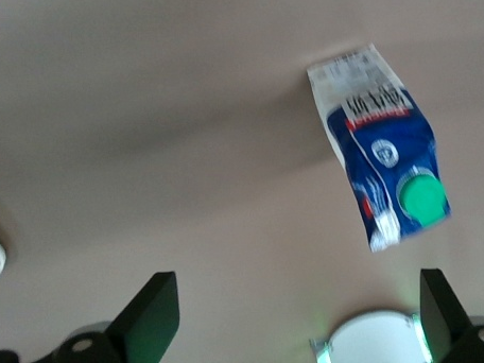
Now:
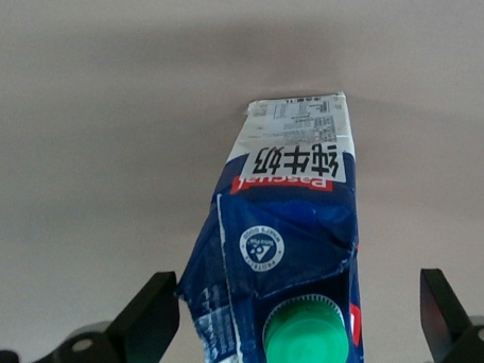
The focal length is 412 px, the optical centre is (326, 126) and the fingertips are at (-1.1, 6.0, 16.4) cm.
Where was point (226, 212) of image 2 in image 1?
[359, 140]
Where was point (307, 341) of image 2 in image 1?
[423, 193]
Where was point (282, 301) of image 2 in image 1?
[406, 177]
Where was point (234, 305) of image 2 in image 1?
[385, 185]
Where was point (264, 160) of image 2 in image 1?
[355, 106]
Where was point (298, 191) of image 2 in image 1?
[391, 119]
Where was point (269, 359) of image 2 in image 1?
[407, 206]
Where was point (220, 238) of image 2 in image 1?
[362, 154]
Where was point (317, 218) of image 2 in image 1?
[408, 129]
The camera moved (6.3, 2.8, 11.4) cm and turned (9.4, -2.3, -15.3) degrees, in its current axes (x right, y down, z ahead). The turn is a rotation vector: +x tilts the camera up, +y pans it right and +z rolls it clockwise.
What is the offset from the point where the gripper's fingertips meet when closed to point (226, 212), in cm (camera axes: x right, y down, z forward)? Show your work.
In image 1: (359, 140)
Lens distortion: small
With the camera's turn undone = (359, 140) rotated by (-9.4, 2.3, 15.3) degrees = (362, 219)
Parallax in x = 362 - 226 = 136 px
Pixels from centre = 362 - 326 = 36 px
Depth = (focal length * move right - pixels from centre * move ahead) / parallax = (412 * 6.3 - 36 * 11.4) / 136 = (2595.6 - 410.4) / 136 = 2185.2 / 136 = 16.1 cm
Right of the camera = (x - centre x) * depth / focal length = (226 - 326) * 16.1 / 412 = -3.9 cm
Down from the camera = (y - centre y) * depth / focal length = (212 - 126) * 16.1 / 412 = 3.4 cm
Offset = (right, down, depth) - fingertips = (-3.9, 3.4, 16.1) - (-1.1, 6.0, 16.4) = (-2.8, -2.6, -0.3) cm
Would closing now pinch that exact spot? no
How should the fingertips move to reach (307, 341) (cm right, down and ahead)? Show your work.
In image 1: (423, 193)
Lens distortion: small
With the camera's turn undone = (423, 193) rotated by (-9.4, 2.3, 15.3) degrees = (414, 293)
Parallax in x = 414 - 307 = 107 px
Pixels from centre = 414 - 326 = 88 px
Depth = (focal length * move right - pixels from centre * move ahead) / parallax = (412 * 6.3 - 88 * 11.4) / 107 = (2595.6 - 1003.2) / 107 = 1592.4 / 107 = 14.9 cm
Right of the camera = (x - centre x) * depth / focal length = (307 - 326) * 14.9 / 412 = -0.7 cm
Down from the camera = (y - centre y) * depth / focal length = (341 - 126) * 14.9 / 412 = 7.8 cm
Offset = (right, down, depth) - fingertips = (-0.7, 7.8, 14.9) - (-1.1, 6.0, 16.4) = (0.4, 1.8, -1.5) cm
Would closing now pinch that exact spot? maybe
